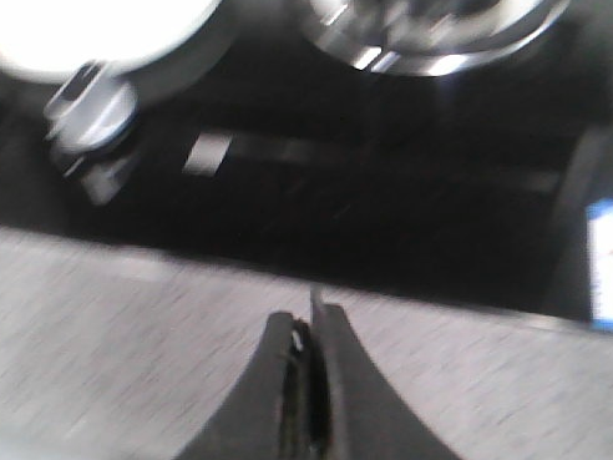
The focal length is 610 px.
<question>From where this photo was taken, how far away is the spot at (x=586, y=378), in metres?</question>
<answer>0.26 metres</answer>
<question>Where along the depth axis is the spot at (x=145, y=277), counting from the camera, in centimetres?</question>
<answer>31 centimetres</answer>
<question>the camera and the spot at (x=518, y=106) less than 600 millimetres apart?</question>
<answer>yes</answer>
